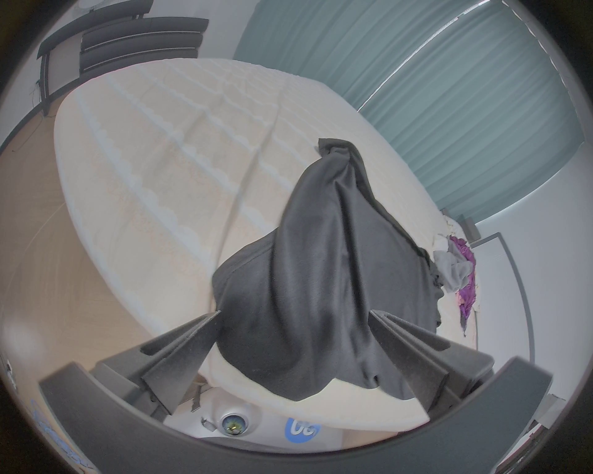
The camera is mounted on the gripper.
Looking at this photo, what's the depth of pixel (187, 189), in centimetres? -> 14.0
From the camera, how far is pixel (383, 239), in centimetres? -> 28.7
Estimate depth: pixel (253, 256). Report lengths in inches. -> 5.5
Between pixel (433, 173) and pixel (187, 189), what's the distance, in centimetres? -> 182.5
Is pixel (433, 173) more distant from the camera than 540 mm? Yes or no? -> yes
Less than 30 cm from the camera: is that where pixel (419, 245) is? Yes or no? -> no
